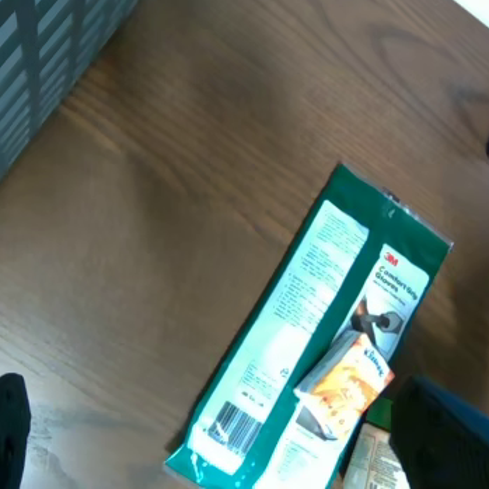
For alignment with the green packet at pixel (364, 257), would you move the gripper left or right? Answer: Right.
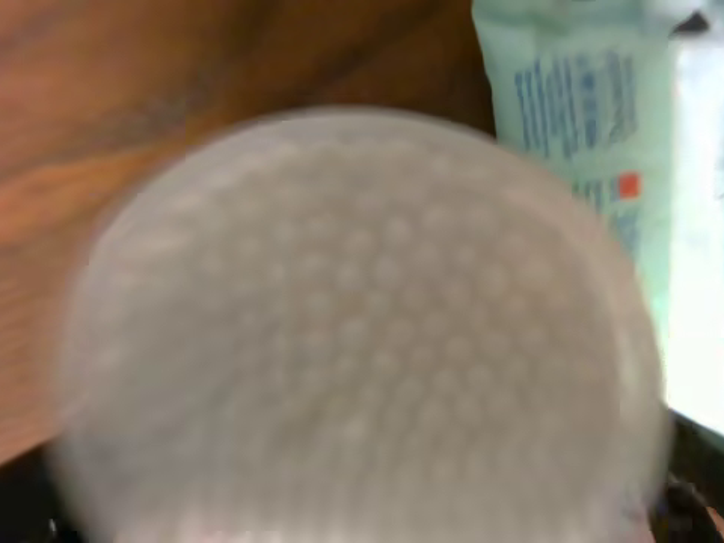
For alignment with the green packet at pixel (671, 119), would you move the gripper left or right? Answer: Right.
